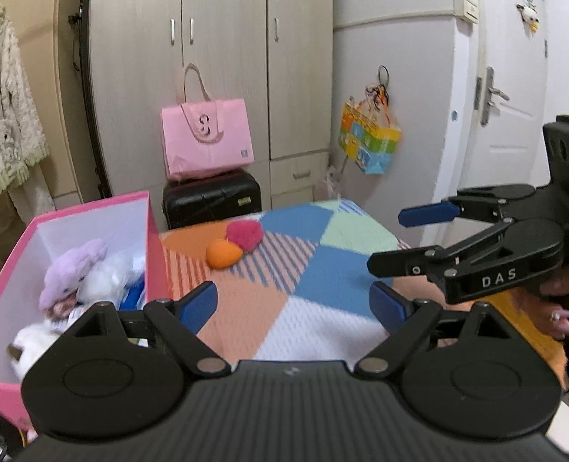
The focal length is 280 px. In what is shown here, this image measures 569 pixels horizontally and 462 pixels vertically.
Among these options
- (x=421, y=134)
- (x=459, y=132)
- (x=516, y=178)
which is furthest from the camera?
(x=516, y=178)

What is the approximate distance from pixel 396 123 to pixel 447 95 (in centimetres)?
25.9

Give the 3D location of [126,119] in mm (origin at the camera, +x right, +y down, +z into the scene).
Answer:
(-586, -403, 836)

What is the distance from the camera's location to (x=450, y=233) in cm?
101.4

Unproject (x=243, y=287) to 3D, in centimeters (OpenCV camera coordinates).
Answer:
(-5.4, 7.6, 36.1)

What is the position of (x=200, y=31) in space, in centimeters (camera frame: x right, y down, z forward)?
(-32.2, -74.4, 80.3)

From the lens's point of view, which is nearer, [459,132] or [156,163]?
[459,132]

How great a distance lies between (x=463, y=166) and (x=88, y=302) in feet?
3.657

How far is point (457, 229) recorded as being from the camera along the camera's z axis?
3.338ft

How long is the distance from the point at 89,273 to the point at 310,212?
0.396 meters

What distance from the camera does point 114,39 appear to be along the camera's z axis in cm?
66.0

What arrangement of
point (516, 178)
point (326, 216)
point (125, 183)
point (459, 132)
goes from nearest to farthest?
1. point (326, 216)
2. point (459, 132)
3. point (125, 183)
4. point (516, 178)

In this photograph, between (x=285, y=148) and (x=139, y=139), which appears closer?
(x=139, y=139)

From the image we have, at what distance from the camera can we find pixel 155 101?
865 mm

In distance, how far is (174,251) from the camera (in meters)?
0.422

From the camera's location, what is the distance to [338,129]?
1.280 m

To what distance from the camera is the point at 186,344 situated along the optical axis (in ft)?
0.237

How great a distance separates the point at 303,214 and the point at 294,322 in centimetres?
25.7

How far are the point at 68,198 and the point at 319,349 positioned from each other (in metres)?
1.207

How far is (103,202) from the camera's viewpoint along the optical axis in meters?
0.332

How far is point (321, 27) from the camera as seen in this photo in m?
1.013

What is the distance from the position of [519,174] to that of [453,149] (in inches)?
28.79

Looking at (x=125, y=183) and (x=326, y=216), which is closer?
(x=326, y=216)
